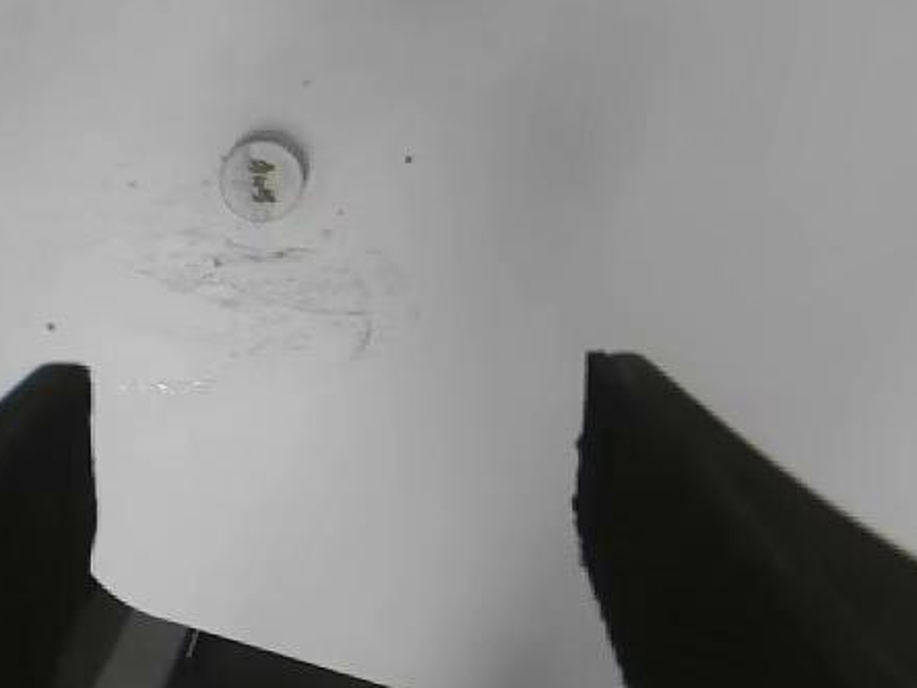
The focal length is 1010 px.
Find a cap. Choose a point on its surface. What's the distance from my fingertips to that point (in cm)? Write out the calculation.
Where the fingertips would meet: pixel (344, 436), depth ≈ 12.1 cm
Cap: pixel (263, 174), depth ≈ 36.0 cm
Ahead = object depth - fingertip depth = 36.0 - 12.1 = 23.9 cm
Right of the fingertips ≈ -3.1 cm
Down from the fingertips ≈ -4.3 cm
Distance = √(ahead² + right² + down²) = √(23.9² + (-3.1)² + (-4.3)²) = 24.5 cm
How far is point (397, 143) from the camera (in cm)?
36.3
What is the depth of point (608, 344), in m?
0.374
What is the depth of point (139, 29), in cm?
35.5
